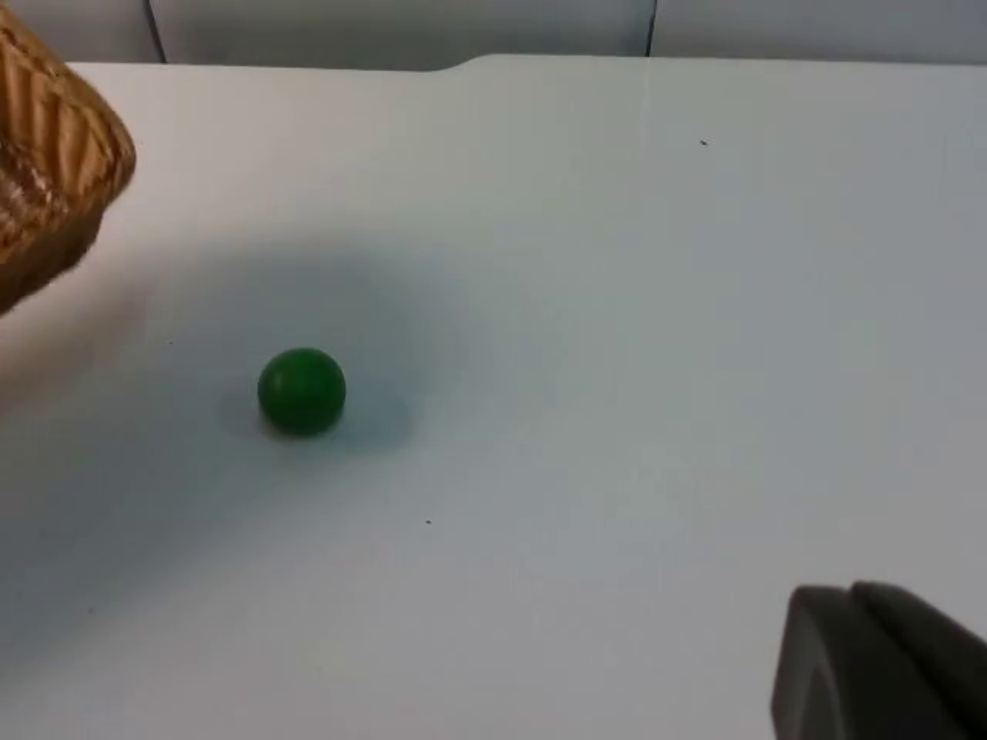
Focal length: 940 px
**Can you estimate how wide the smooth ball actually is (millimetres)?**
44 mm

